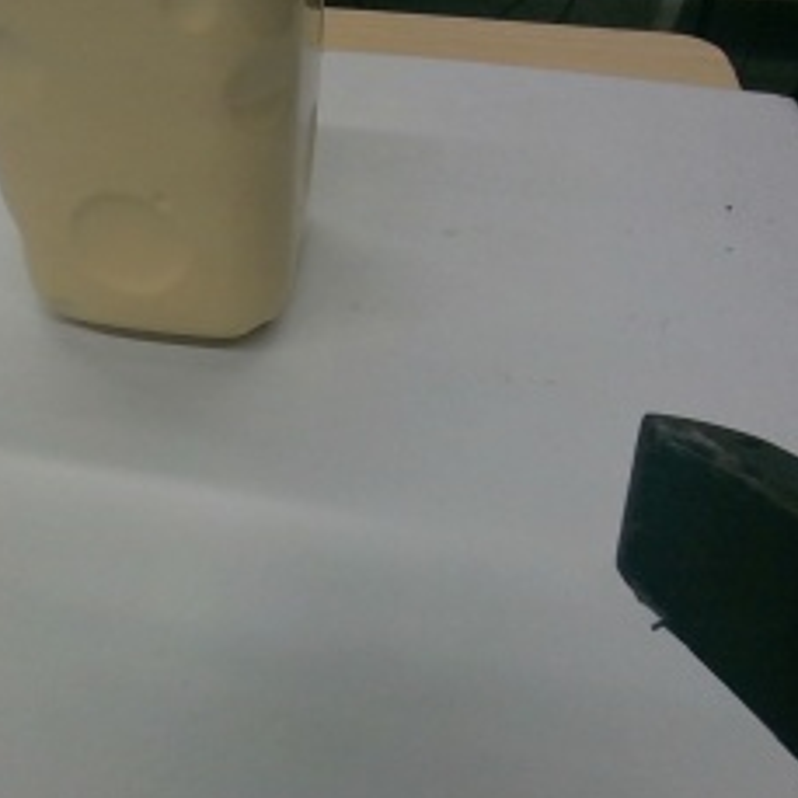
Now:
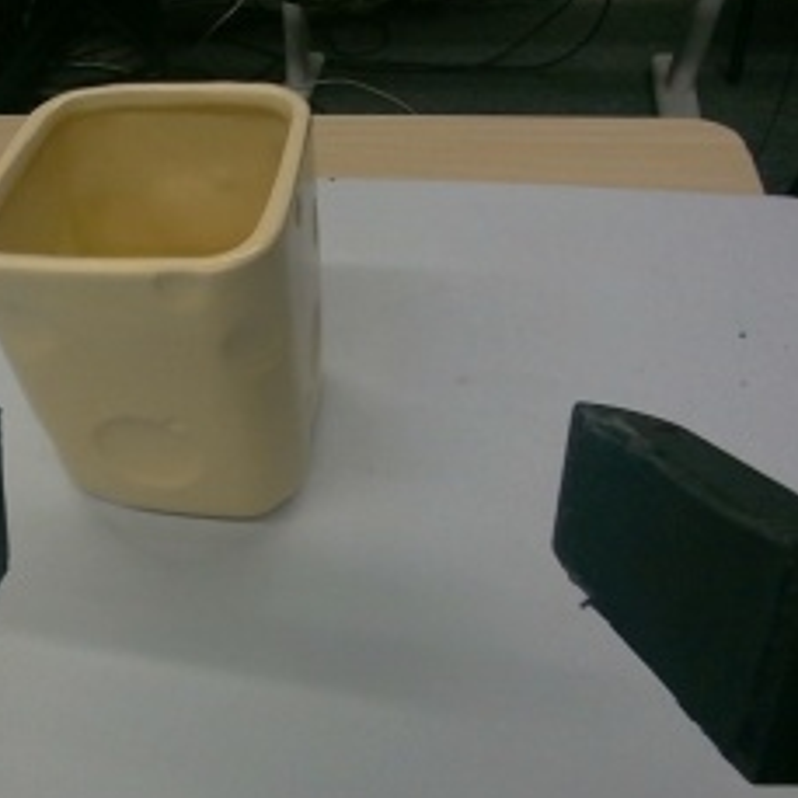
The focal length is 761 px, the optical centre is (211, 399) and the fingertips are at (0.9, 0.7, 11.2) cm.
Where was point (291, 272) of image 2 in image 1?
[300, 41]
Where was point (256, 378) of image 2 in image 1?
[255, 148]
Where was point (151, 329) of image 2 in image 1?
[148, 63]
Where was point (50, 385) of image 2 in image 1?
[26, 148]
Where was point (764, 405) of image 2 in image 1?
[749, 270]
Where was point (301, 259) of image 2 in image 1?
[308, 43]
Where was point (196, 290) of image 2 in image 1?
[205, 5]
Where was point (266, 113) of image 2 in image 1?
out of view
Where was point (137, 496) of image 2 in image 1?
[107, 309]
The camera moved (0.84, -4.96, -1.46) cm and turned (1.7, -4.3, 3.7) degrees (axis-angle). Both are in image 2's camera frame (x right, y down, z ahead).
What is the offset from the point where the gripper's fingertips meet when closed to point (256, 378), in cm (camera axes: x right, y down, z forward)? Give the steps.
Match in image 1: (255, 148)
Lens distortion: small
Corrected for the turn = (255, 148) rotated by (-1.7, 4.3, -3.7) degrees = (296, 167)
Shift in y = 167 - 378 = -211 px
Pixels from centre = 167 - 399 = -232 px
Depth = (focal length × move down - pixels from centre × move ahead) / shift = (761 × (-4.96) - (-232) × (-1.46)) / (-211) = (-3774.56 - 338.72) / (-211) = -4113.28 / (-211) = 19.5 cm
Right of the camera = (x - centre x) × depth / focal length = (256 - 211) × 19.5 / 761 = 1.2 cm
Down from the camera = (y - centre y) × depth / focal length = (378 - 399) × 19.5 / 761 = -0.5 cm
Offset = (right, down, depth) - fingertips = (1.2, -0.5, 19.5) - (0.9, 0.7, 11.2) = (0.3, -1.2, 8.3) cm
Between the fingers? no
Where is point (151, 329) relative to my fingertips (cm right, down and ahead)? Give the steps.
Match in image 1: (148, 63)
Lens distortion: small
Corrected for the turn = (148, 63) rotated by (-1.7, 4.3, -3.7) degrees = (185, 94)
Shift in y = 94 - 329 = -235 px
Pixels from centre = 94 - 399 = -305 px
Depth = (focal length × move down - pixels from centre × move ahead) / shift = (761 × (-4.96) - (-305) × (-1.46)) / (-235) = (-3774.56 - 445.3) / (-235) = -4219.86 / (-235) = 18.0 cm
Right of the camera = (x - centre x) × depth / focal length = (151 - 211) × 18.0 / 761 = -1.4 cm
Down from the camera = (y - centre y) × depth / focal length = (329 - 399) × 18.0 / 761 = -1.7 cm
Offset = (right, down, depth) - fingertips = (-1.4, -1.7, 18.0) - (0.9, 0.7, 11.2) = (-2.3, -2.4, 6.8) cm
Between the fingers? no
